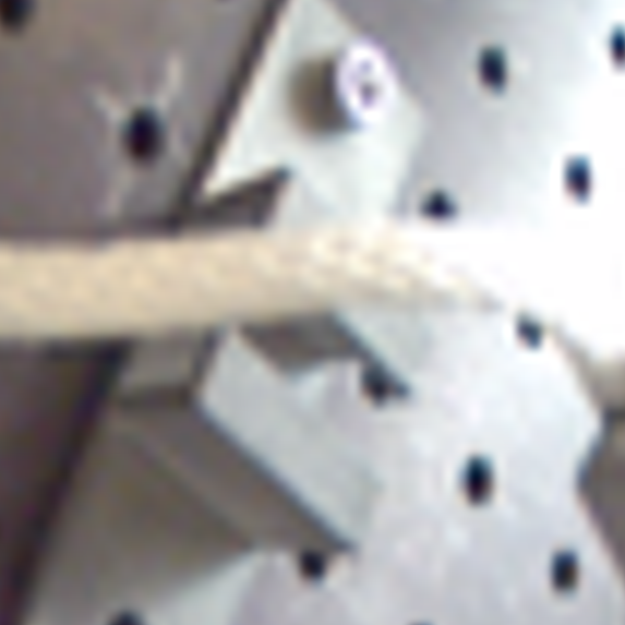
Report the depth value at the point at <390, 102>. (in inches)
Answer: 8.1 inches.
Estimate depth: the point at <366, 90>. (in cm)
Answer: 19.9 centimeters.
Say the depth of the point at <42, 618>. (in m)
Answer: 0.166 meters.
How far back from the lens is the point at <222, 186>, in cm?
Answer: 18.7 centimeters.
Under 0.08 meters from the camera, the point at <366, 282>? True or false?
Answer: False.
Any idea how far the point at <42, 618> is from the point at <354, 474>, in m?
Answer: 0.045 meters.
